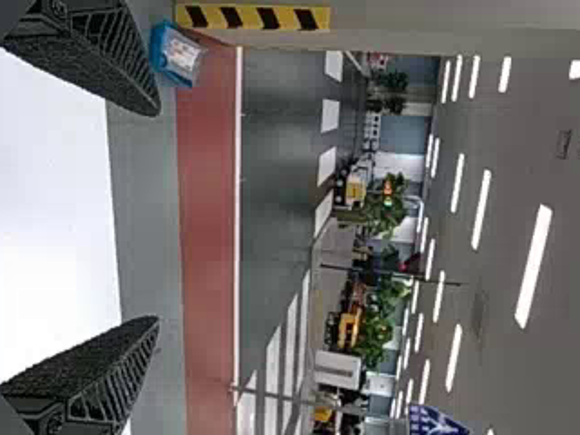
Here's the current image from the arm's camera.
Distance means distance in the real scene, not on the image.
Query: What is the direct line distance between the spot at (214, 392) and the spot at (345, 196)?
Result: Just about 6.41m.
Query: What is the direct line distance between the spot at (470, 144) and the spot at (419, 153)?
Result: Just about 7.26m.
Query: What is the direct line distance between the spot at (180, 171) and the spot at (162, 169)?
Result: Just about 0.20m.
Query: At what distance from the camera does the spot at (214, 392) appear?
Result: Maybe 3.23m.
Query: What's the z-distance of the spot at (419, 153) from the camera?
Result: It's roughly 14.49m from the lens.
Query: Is the camera closer to the spot at (180, 171) than to the spot at (345, 196)? Return a boolean.
Result: true
Query: Is the spot at (381, 222) or is the spot at (470, 144) the farther one from the camera?
Result: I'd go with the spot at (381, 222).
Query: What's the distance to the spot at (162, 169) from the camera position?
Result: It's roughly 2.11m from the lens.
